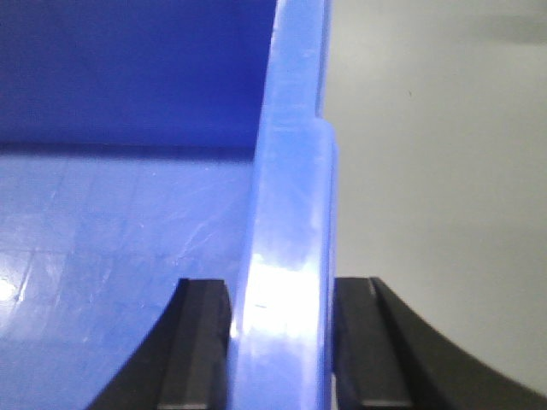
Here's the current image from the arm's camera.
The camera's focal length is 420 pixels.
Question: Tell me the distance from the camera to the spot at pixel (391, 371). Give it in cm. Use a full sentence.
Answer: The spot at pixel (391, 371) sits 8.0 cm from the camera.

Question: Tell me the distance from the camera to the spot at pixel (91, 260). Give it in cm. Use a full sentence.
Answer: The spot at pixel (91, 260) sits 28.7 cm from the camera.

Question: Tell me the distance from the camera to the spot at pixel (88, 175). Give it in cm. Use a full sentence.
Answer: The spot at pixel (88, 175) sits 32.2 cm from the camera.

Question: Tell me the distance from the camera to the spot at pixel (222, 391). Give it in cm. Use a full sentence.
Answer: The spot at pixel (222, 391) sits 8.5 cm from the camera.

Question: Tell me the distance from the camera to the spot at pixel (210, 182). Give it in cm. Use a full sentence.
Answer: The spot at pixel (210, 182) sits 31.1 cm from the camera.

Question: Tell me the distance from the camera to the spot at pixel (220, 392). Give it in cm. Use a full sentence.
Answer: The spot at pixel (220, 392) sits 8.3 cm from the camera.

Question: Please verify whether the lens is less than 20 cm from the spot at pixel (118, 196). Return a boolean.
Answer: False

